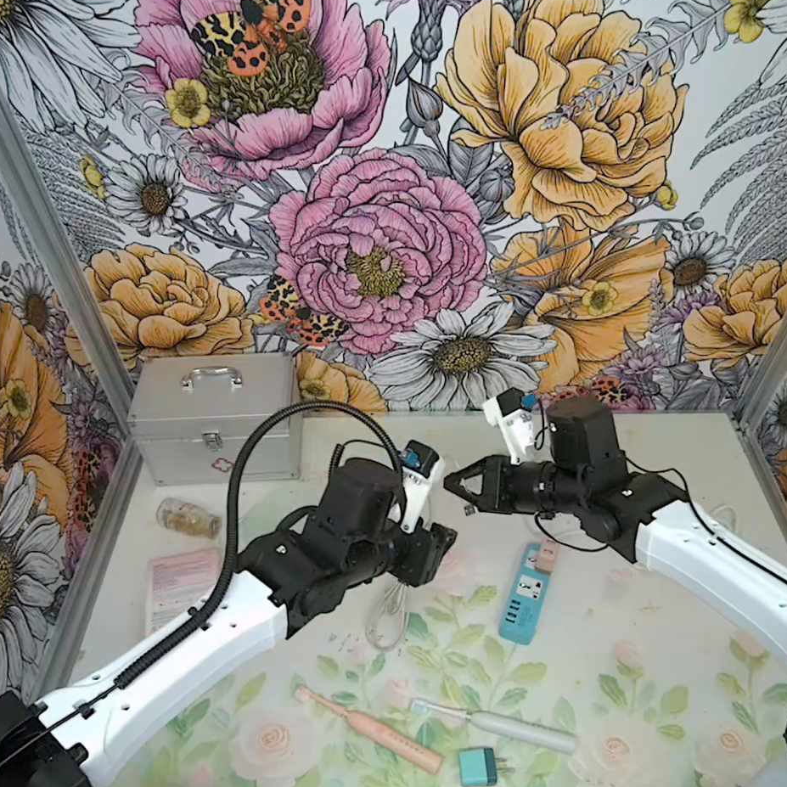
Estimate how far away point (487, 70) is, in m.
0.824
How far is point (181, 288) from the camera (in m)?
1.059
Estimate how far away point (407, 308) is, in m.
1.094
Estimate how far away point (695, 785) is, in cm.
82.2
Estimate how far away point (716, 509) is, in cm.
109.2
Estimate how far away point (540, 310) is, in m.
1.097
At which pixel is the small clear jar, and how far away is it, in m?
(172, 514), 1.046 m
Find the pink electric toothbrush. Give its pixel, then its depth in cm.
(414, 750), 82.6 cm
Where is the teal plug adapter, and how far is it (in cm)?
(478, 766), 81.3 cm
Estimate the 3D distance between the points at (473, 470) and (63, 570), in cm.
70.5
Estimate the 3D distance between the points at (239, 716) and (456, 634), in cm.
32.2
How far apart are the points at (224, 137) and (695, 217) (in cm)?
69.4
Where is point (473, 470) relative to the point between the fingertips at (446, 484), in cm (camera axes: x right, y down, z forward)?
3.1, -1.7, -3.7
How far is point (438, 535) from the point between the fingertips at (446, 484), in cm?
12.4
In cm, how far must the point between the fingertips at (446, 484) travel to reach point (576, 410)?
21.3
